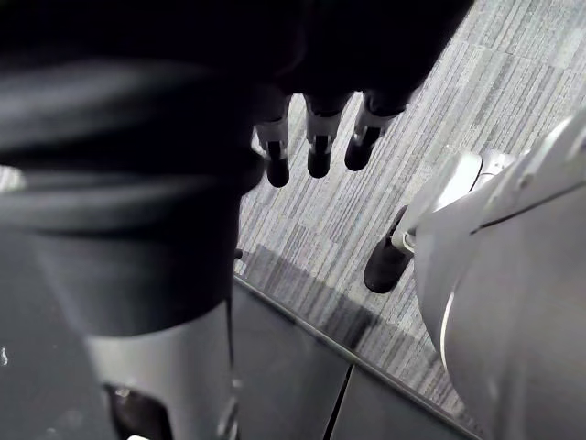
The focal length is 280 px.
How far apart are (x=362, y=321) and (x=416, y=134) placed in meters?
0.407

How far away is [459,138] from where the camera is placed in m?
0.534

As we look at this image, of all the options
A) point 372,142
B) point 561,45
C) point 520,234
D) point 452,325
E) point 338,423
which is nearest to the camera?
point 520,234

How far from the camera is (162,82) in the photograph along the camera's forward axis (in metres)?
0.042

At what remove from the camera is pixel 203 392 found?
0.064m

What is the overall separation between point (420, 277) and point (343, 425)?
6.04 inches

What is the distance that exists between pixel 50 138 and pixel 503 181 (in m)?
0.170

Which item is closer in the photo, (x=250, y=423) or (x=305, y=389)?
(x=250, y=423)

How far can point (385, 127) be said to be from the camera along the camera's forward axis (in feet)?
0.516

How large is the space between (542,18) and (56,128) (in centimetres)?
76.6

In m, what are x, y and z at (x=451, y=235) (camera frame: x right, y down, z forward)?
(0.102, 0.003, 0.169)

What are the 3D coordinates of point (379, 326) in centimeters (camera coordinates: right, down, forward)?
(20.0, 20.3, 58.5)

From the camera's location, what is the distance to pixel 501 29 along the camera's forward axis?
0.508 meters

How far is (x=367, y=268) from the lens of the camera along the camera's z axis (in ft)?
1.933

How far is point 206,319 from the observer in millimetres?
61

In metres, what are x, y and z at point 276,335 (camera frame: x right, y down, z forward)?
(-0.010, 0.128, 0.339)

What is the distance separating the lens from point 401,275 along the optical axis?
1.858 feet

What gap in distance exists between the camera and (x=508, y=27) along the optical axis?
504mm

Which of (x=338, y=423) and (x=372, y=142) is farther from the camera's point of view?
(x=338, y=423)

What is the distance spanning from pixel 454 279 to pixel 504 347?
50mm

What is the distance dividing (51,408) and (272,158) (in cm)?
18.7

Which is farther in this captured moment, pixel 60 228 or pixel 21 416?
pixel 21 416

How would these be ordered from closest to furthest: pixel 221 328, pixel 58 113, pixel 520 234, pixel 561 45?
pixel 58 113, pixel 221 328, pixel 520 234, pixel 561 45
